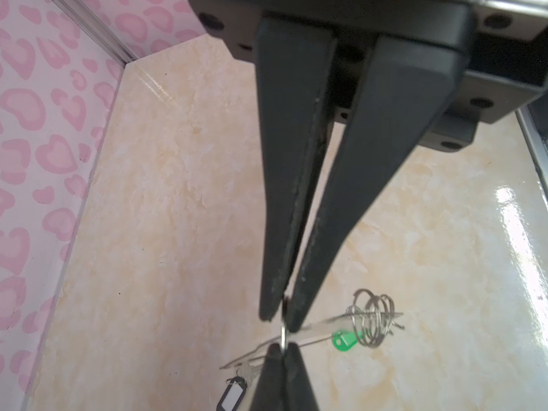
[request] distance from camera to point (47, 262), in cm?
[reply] 54.7cm.
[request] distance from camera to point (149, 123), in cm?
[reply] 59.5cm.
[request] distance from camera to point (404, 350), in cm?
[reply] 30.3cm.
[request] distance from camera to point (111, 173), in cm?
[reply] 58.6cm.
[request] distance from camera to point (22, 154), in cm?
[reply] 52.6cm.
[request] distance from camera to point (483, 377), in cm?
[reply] 27.3cm.
